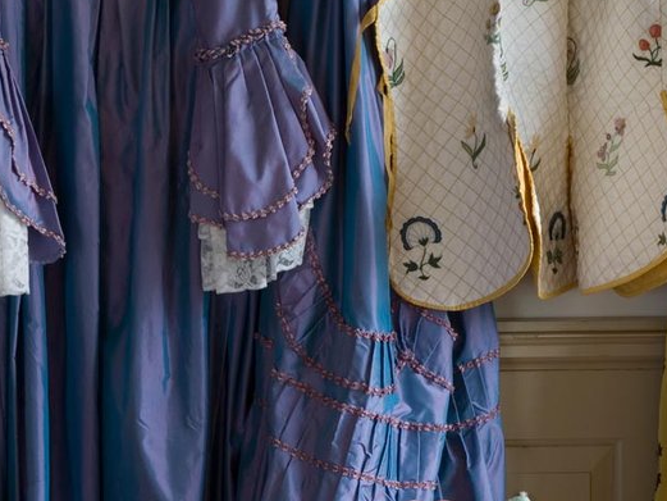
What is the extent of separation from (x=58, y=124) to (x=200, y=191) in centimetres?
25

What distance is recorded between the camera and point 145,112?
185 cm

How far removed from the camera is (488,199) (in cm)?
186

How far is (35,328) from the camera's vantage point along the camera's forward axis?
183 cm

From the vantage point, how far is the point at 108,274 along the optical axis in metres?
1.88

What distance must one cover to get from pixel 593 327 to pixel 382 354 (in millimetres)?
376

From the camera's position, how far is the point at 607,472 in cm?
205

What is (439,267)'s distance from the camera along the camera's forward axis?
1869mm

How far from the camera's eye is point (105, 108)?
1867mm

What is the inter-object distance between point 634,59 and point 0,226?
0.87 metres

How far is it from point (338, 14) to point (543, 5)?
0.29 meters

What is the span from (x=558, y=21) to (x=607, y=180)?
24 centimetres

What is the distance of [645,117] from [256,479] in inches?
28.7

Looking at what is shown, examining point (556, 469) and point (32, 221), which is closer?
point (32, 221)

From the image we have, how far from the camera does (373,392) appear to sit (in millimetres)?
1807

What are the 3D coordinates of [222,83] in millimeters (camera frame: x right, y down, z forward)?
(-146, -218, 1754)

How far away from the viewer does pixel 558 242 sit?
1.91 metres

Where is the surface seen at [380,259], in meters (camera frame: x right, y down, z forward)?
(0.07, 0.01, 1.83)

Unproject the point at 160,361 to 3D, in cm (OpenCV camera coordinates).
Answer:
(-24, 15, 185)
